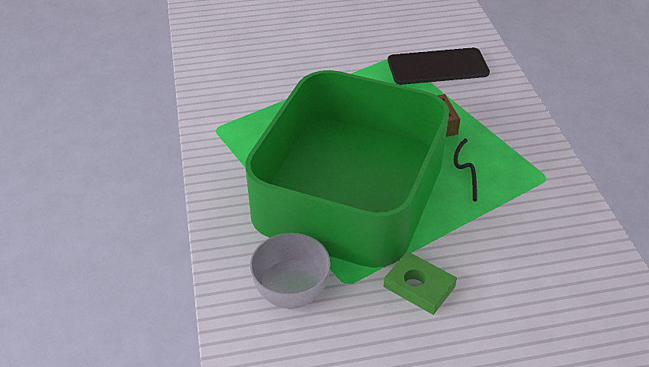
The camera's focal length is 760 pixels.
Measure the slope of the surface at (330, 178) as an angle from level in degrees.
0

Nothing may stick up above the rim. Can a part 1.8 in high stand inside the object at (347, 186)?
Yes.

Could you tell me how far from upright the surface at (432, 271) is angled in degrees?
90

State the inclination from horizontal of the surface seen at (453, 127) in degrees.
90

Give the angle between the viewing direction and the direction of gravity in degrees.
45

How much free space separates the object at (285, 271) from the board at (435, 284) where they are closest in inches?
2.6

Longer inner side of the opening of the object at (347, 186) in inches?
9.4

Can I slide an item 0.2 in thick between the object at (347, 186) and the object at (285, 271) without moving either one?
Yes.

